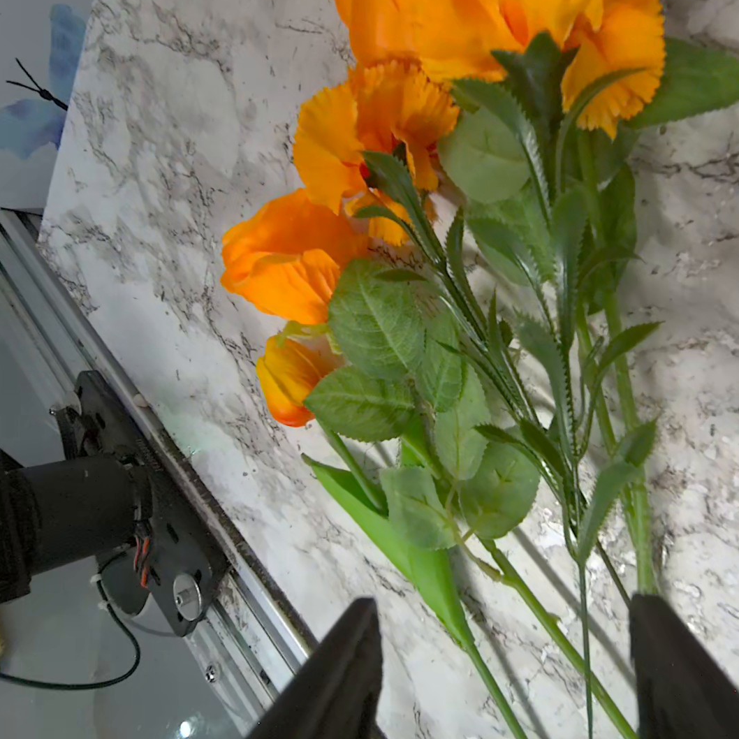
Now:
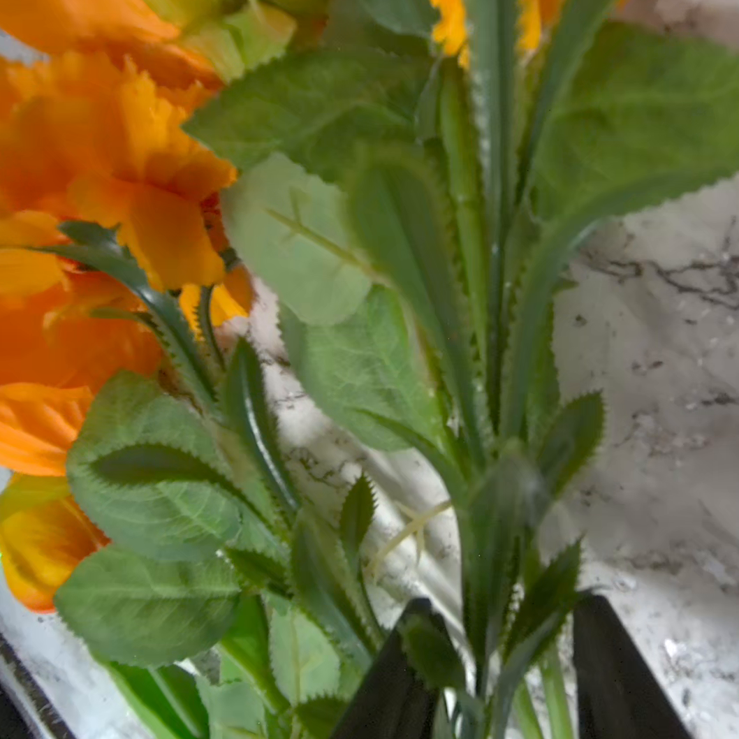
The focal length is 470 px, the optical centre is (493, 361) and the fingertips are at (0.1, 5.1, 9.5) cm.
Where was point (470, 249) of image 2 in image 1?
[585, 156]
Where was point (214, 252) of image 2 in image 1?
[433, 171]
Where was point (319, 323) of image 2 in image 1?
[491, 204]
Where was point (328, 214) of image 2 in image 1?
[507, 140]
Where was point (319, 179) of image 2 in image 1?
[502, 122]
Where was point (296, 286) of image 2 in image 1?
[480, 185]
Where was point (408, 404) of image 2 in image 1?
[542, 254]
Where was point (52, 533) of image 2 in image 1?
[295, 369]
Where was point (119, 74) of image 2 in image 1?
[405, 73]
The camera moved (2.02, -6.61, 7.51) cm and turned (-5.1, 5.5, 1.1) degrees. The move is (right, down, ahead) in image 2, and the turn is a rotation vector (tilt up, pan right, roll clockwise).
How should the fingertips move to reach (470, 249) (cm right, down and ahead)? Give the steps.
Match in image 1: (585, 156)
Lens distortion: small, but non-square pixels can throw off triangulation
Estimated depth ≈ 8.0 cm
Right of the camera = (x - centre x) × depth / focal length = (470 - 493) × 8.0 / 470 = -0.4 cm
Down from the camera = (y - centre y) × depth / focal length = (249 - 361) × 8.0 / 470 = -1.9 cm
Offset = (right, down, depth) - fingertips = (-0.4, -1.9, 8.0) - (0.1, 5.1, 9.5) = (-0.5, -7.0, -1.5) cm
If I closed now, would that point be between the fingertips? no
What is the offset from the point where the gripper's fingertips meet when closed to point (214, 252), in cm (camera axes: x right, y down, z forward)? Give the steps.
Match in image 1: (433, 171)
Lens distortion: small
Corrected for the turn = (433, 171) rotated by (5.1, -5.5, -1.1) degrees = (379, 118)
Shift in x = 379 - 214 = 165 px
Pixels from centre = 379 - 493 = -114 px
Depth = (focal length × move right - pixels from centre × move ahead) / shift = (470 × 2.02 - (-114) × 7.51) / 165 = (949.4 - (-856.14)) / 165 = 1805.54 / 165 = 10.9 cm
Right of the camera = (x - centre x) × depth / focal length = (214 - 493) × 10.9 / 470 = -6.5 cm
Down from the camera = (y - centre y) × depth / focal length = (252 - 361) × 10.9 / 470 = -2.5 cm
Offset = (right, down, depth) - fingertips = (-6.5, -2.5, 10.9) - (0.1, 5.1, 9.5) = (-6.6, -7.6, 1.4) cm
If I closed now, would that point be between the fingertips? no
